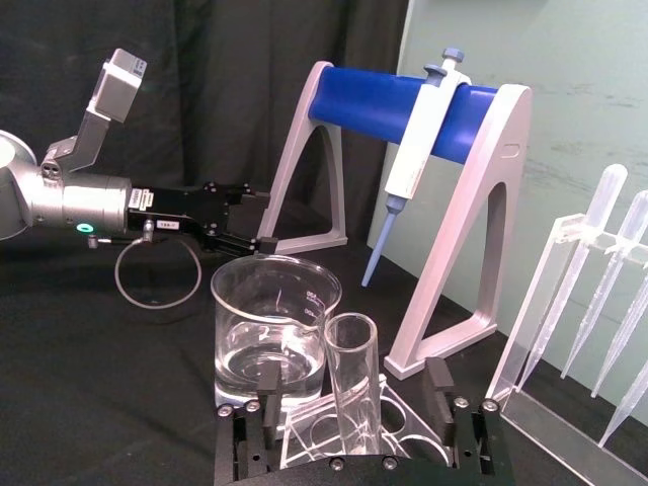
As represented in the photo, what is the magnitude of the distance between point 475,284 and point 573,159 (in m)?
0.311

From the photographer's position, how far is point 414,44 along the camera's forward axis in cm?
89.9

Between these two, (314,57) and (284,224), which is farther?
(314,57)

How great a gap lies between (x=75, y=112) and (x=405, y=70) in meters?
0.694

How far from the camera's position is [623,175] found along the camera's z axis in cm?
27.1

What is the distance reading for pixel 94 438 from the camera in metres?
0.293

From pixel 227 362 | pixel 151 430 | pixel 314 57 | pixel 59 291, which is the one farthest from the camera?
pixel 314 57

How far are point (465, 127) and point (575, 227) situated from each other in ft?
0.414

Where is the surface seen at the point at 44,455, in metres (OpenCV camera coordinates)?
(-0.196, 0.148, 0.278)

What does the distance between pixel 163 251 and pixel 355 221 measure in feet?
1.968

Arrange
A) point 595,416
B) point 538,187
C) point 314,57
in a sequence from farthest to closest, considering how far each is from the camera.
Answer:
point 314,57, point 538,187, point 595,416

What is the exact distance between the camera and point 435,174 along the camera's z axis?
88.3cm

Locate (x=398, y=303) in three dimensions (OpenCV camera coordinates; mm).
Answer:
(100, 79, 528)

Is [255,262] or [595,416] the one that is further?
[595,416]

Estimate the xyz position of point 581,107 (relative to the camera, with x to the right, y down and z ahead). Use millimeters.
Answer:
(419, -221, 640)

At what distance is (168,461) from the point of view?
28.4 centimetres

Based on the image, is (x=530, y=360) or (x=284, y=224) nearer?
(x=530, y=360)

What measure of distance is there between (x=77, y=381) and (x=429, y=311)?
0.315 meters

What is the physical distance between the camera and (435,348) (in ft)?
1.379

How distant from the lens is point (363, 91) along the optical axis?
0.455m

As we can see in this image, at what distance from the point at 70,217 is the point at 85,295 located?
0.398ft

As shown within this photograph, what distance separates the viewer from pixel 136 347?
38.0cm

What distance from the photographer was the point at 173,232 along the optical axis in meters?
0.405
